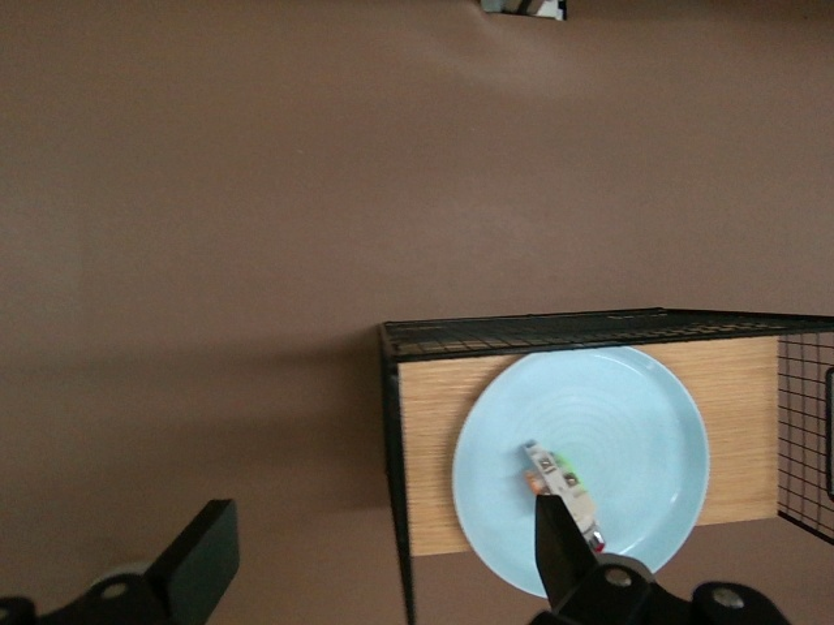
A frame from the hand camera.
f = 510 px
Input: Measure the sideways offset of the plate at [606, 409] from the jaws.
A) 14.2 cm to the right
B) 14.2 cm to the left
Output: A)
Input: If the hand keeps moving straight where it points, how far until the fingertips are level with the plate at [606, 409]?
A) 11.1 cm
B) 34.2 cm
C) 19.5 cm
D) 60.1 cm
Output: C)
